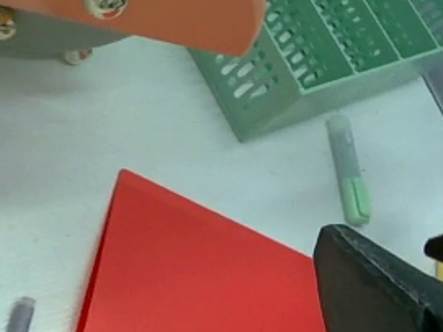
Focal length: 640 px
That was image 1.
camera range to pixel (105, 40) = 18.7 in
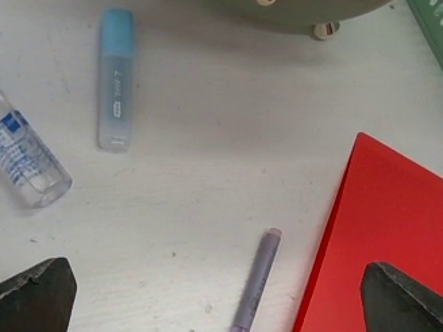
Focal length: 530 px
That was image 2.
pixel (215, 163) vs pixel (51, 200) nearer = pixel (51, 200)
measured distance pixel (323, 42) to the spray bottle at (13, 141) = 11.7 in
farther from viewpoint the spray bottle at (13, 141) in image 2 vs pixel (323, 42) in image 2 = pixel (323, 42) in image 2
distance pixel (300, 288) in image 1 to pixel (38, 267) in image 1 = 9.1 in
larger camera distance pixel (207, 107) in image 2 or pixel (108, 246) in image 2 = pixel (207, 107) in image 2
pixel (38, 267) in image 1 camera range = 17.0 in
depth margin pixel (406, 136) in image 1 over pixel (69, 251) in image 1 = 11.9 in
